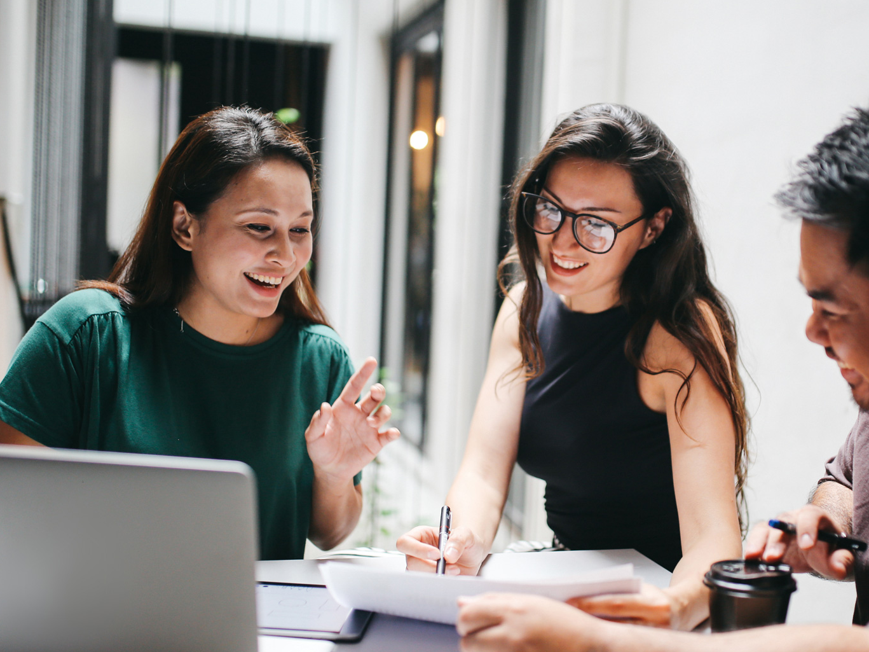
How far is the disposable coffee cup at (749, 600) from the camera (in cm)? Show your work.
Endpoints: (704, 582), (796, 582)
Real size: about 11.0 cm
Size in pixels = 796 - 704 = 92 px
Focal length: about 790 px
Depth = focal length * real size / size in pixels = 790 * 11.0 / 92 = 94.5 cm
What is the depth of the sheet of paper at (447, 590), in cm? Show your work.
Endpoints: (327, 588), (639, 590)
Real size: about 39.0 cm
Size in pixels = sqrt((639 - 327)^2 + (590 - 588)^2) = 312 px
Depth = focal length * real size / size in pixels = 790 * 39.0 / 312 = 98.8 cm
